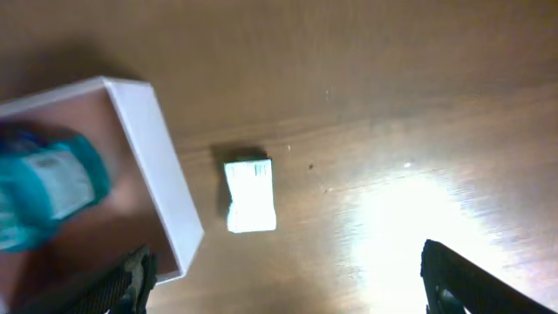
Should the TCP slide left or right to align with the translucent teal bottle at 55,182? Left!
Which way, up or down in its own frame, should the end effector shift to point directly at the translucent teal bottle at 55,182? Move down.
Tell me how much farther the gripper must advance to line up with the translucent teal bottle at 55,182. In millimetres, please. 149 millimetres along the approach axis.
